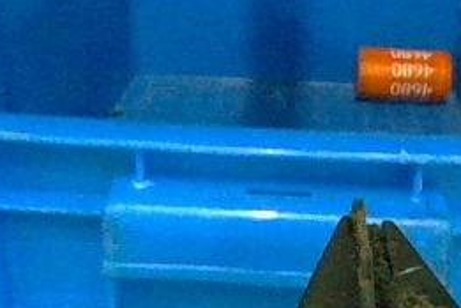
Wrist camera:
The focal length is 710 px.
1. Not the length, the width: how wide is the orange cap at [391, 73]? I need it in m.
0.041 m.
